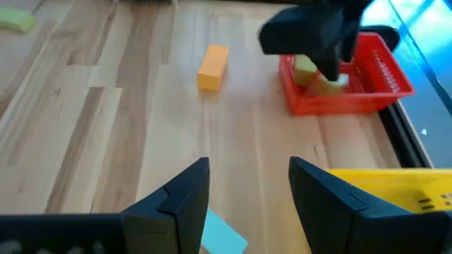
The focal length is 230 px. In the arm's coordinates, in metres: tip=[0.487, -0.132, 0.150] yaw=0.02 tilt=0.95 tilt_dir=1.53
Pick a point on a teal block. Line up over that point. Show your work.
Teal block: at (222, 236)
Spot straight below the gripper: (229, 223)
Gap right in the picture: about -0.006 m
Gap up in the picture: about -0.011 m
Picture right, in the arm's axes = (cos(yaw), sin(yaw)) = (cos(0.02), sin(0.02)) = (1.000, 0.020)
Picture up, in the arm's axes = (-sin(yaw), cos(yaw)) = (-0.020, 1.000)
Move = gap right * picture right + gap up * picture up = -0.006 * (1.000, 0.020) + (-0.011) * (-0.020, 1.000) = (-0.006, -0.011) m
Target = tip + move = (0.487, -0.132) + (-0.006, -0.011) = (0.481, -0.143) m
Distance to move = sqrt((-0.006)^2 + (-0.011)^2) = 0.013 m
Lined up before the move (within 0.02 m)? 0.013 < 0.02, so yes
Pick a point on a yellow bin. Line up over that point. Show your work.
Yellow bin: at (395, 187)
Spot straight below the gripper: (229, 223)
Gap right in the picture: about 0.185 m
Gap up in the picture: about 0.040 m
Picture right, in the arm's axes = (cos(yaw), sin(yaw)) = (cos(0.02), sin(0.02)) = (1.000, 0.020)
Picture up, in the arm's axes = (-sin(yaw), cos(yaw)) = (-0.020, 1.000)
Move = gap right * picture right + gap up * picture up = 0.185 * (1.000, 0.020) + 0.040 * (-0.020, 1.000) = (0.184, 0.044) m
Target = tip + move = (0.487, -0.132) + (0.184, 0.044) = (0.671, -0.088) m
Distance to move = sqrt(0.184^2 + 0.044^2) = 0.189 m
Lined up before the move (within 0.02 m)? 0.189 >= 0.02, so no
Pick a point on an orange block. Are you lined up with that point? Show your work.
Orange block: at (214, 65)
Spot straight below the gripper: (229, 223)
Gap right in the picture: about -0.024 m
Gap up in the picture: about 0.195 m
Picture right, in the arm's axes = (cos(yaw), sin(yaw)) = (cos(0.02), sin(0.02)) = (1.000, 0.020)
Picture up, in the arm's axes = (-sin(yaw), cos(yaw)) = (-0.020, 1.000)
Move = gap right * picture right + gap up * picture up = -0.024 * (1.000, 0.020) + 0.195 * (-0.020, 1.000) = (-0.028, 0.195) m
Target = tip + move = (0.487, -0.132) + (-0.028, 0.195) = (0.459, 0.063) m
Distance to move = sqrt((-0.028)^2 + 0.195^2) = 0.197 m
Lined up (within 0.02 m)? 0.197 >= 0.02, so no
